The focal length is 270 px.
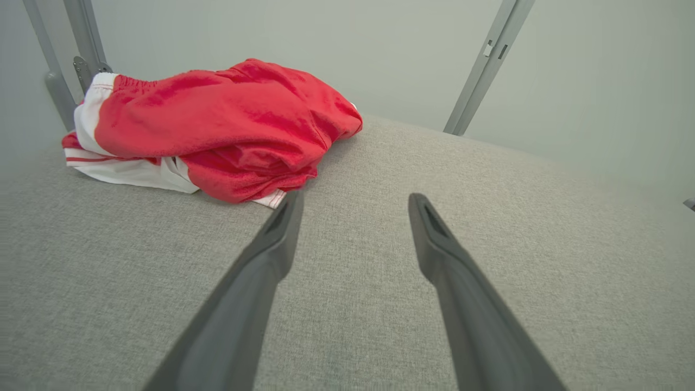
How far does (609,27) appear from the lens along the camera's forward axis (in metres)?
0.560

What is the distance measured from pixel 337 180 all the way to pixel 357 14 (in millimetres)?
432

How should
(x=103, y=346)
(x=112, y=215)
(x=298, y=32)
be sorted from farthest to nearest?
(x=298, y=32)
(x=112, y=215)
(x=103, y=346)

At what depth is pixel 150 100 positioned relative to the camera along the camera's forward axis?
19.9cm

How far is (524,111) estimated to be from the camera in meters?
0.691

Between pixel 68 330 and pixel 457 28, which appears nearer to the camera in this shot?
pixel 68 330

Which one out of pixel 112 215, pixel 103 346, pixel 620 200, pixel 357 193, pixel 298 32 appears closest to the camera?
pixel 103 346

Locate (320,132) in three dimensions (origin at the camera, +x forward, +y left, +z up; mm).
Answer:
(239, 24, 50)

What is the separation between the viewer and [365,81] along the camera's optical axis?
2.039 ft

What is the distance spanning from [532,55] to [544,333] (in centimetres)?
65.3

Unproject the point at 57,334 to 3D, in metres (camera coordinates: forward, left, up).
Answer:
(0.136, 0.160, -0.081)

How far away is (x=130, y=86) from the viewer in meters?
0.214

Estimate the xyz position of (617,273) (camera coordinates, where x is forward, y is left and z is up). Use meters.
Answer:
(0.257, -0.277, -0.088)

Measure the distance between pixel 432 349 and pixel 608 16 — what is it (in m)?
0.809

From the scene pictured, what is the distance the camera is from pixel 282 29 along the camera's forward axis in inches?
21.21

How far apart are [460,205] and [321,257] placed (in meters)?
0.166

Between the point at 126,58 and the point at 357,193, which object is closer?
the point at 357,193

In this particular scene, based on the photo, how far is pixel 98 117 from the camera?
19.3 centimetres

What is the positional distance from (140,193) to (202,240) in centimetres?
7.2

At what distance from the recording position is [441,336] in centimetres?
17.9

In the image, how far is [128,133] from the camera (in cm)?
18.7

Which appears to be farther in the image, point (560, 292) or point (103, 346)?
point (560, 292)

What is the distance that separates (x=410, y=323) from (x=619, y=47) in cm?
84.2
